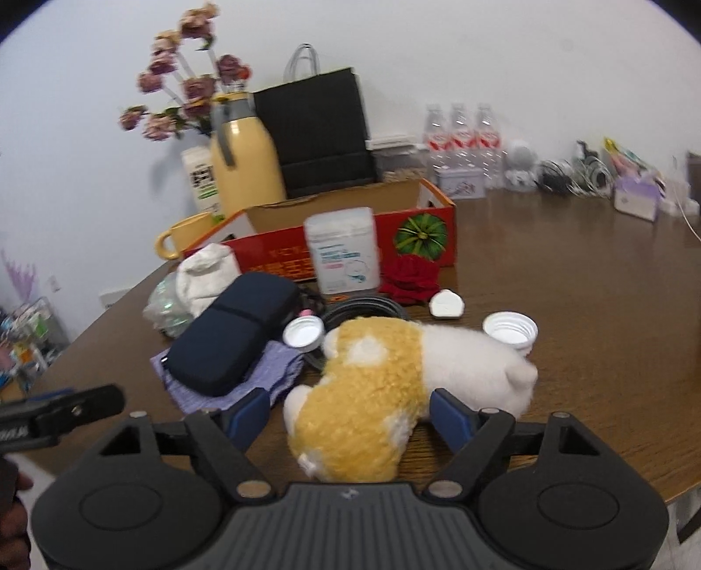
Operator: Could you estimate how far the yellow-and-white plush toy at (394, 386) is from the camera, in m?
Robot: Approximately 0.146 meters.
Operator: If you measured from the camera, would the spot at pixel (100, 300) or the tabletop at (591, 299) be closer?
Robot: It's the tabletop at (591, 299).
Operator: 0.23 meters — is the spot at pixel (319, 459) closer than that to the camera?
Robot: Yes
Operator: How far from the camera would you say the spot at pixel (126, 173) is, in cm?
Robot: Close to 82.8 centimeters.
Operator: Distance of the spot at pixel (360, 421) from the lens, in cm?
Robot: The camera is 13.2 centimeters from the spot at pixel (360, 421).
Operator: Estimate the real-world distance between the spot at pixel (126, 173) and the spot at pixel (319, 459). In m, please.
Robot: Just about 1.159 meters.
